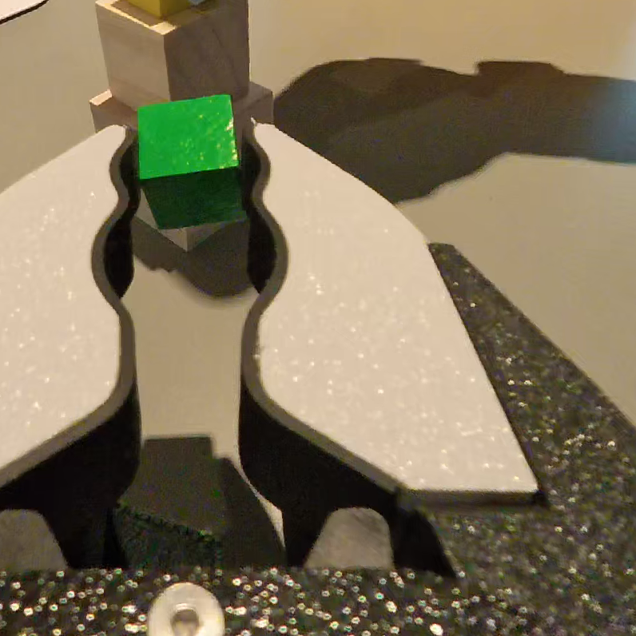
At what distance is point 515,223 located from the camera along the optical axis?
0.269m

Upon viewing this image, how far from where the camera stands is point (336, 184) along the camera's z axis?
0.110 meters

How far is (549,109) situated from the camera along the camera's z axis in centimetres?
32.2

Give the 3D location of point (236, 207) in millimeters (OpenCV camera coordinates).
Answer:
(-18, -24, 133)

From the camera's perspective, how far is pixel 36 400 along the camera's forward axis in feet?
0.231

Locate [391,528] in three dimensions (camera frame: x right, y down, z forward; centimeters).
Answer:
(0.6, 1.9, 7.2)

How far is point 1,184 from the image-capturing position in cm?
26.5

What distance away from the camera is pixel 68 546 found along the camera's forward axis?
0.174 metres

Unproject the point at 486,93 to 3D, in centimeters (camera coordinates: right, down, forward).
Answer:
(8.1, -11.6, 33.0)

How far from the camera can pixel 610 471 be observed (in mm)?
78

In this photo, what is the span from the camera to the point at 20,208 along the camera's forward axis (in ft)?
0.306

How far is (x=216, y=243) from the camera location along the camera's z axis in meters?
0.250
